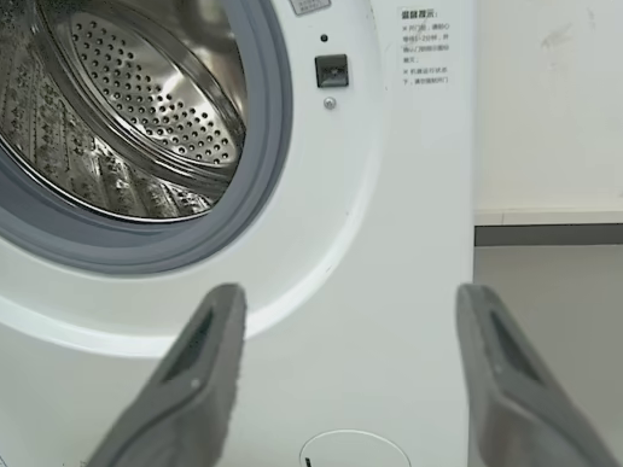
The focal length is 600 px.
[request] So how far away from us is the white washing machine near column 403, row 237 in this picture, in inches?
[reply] The white washing machine near column 403, row 237 sits about 17.9 in away.
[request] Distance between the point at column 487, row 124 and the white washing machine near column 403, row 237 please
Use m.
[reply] Around 0.603 m, point to point.
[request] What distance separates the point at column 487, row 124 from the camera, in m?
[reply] The point at column 487, row 124 sits about 0.987 m away.
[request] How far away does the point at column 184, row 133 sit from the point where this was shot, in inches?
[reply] Maybe 34.9 in.
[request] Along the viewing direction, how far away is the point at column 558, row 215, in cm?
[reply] Looks like 103.6 cm.
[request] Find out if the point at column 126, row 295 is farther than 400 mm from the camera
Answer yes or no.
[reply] yes
